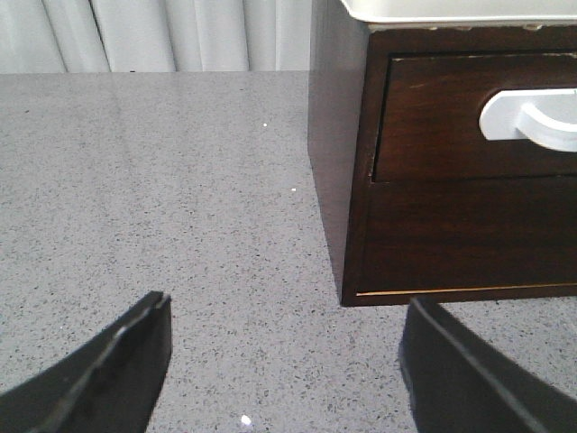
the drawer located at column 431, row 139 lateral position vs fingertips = right 87 millimetres
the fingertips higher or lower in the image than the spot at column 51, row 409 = higher
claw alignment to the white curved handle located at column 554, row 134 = right 140 millimetres, up 21 millimetres
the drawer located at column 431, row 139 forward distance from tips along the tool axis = 161 millimetres
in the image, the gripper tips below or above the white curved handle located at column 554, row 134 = below
